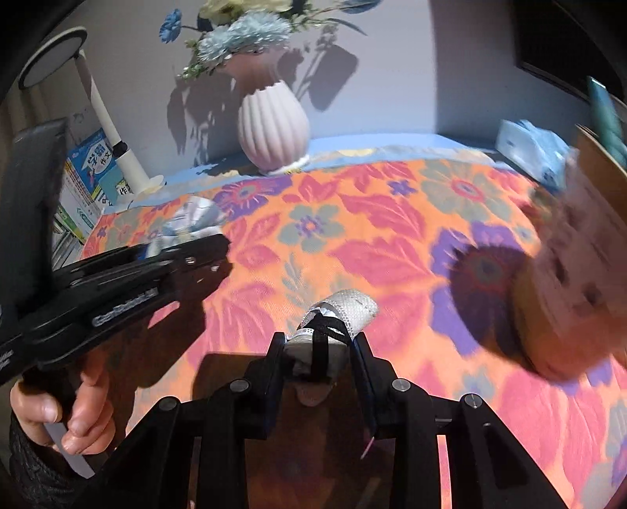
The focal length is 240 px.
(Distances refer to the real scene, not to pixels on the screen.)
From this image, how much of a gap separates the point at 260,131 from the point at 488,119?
0.38m

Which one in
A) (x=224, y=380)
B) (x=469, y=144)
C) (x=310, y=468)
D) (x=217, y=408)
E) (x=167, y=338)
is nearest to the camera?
(x=217, y=408)

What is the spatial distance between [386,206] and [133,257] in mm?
213

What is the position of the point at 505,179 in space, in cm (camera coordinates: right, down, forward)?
(22.2, -9.5, 20.6)

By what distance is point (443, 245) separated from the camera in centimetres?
16.7

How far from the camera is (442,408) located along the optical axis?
2.36 inches

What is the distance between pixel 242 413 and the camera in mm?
62

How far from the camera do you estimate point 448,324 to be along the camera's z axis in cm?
12.4

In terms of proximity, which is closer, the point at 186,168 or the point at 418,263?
the point at 418,263

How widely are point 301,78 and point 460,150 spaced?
26.6cm

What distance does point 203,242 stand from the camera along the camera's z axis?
0.15 meters

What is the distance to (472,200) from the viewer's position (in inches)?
7.68

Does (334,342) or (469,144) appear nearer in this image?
(334,342)

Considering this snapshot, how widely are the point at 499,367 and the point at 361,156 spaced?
0.28m

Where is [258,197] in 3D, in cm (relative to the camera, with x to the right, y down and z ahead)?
(-6.2, -6.5, 26.5)

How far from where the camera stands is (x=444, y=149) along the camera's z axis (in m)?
0.29

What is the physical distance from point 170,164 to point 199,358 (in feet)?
1.60

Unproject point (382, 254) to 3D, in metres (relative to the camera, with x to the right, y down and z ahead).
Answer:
(0.051, -0.001, 0.173)

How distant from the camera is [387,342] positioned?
12.7 cm

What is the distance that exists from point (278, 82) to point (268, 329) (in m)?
0.27

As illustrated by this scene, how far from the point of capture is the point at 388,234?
0.611 feet

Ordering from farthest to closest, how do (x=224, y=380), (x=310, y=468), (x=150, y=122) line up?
(x=150, y=122) > (x=224, y=380) > (x=310, y=468)

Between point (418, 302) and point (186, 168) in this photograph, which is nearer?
point (418, 302)
